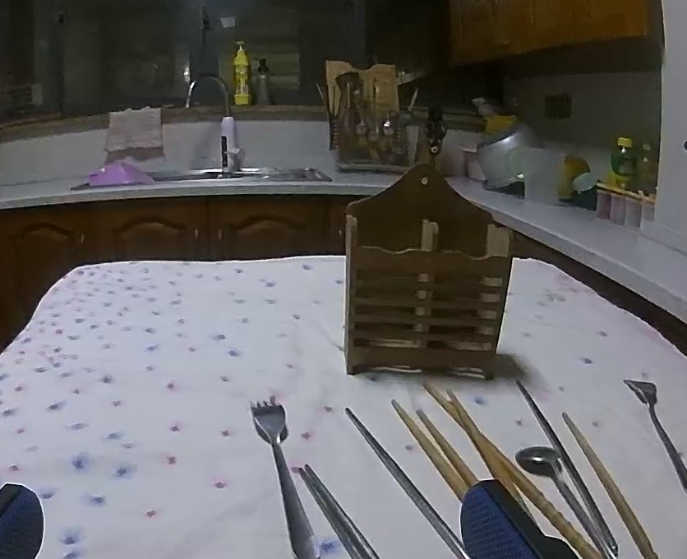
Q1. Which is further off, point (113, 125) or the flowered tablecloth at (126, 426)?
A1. point (113, 125)

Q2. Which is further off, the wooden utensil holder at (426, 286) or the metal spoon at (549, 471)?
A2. the wooden utensil holder

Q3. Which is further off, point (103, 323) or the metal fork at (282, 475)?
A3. point (103, 323)

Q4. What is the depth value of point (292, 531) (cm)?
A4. Looks like 26.2 cm.

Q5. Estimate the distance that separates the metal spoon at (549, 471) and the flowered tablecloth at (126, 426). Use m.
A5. My estimate is 0.316 m.

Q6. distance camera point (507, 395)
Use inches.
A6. Point (507, 395) sits about 17.0 in away.

